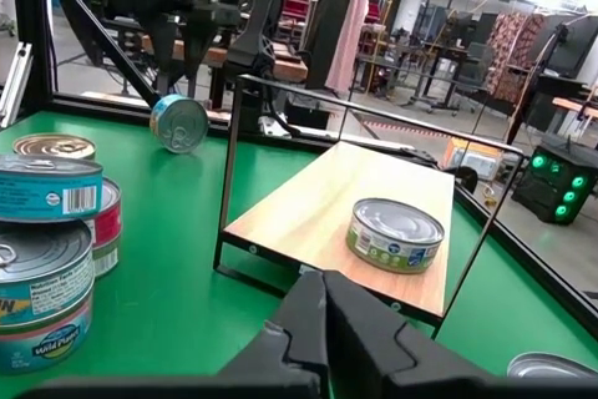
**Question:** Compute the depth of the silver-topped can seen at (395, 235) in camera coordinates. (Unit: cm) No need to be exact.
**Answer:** About 34 cm.

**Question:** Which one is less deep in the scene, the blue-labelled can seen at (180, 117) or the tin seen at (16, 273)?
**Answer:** The tin.

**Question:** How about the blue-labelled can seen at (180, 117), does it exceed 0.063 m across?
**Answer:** Yes.

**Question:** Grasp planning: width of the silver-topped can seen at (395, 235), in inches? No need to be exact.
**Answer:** About 3 in.

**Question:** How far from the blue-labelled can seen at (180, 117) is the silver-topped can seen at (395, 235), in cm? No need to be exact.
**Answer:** About 41 cm.

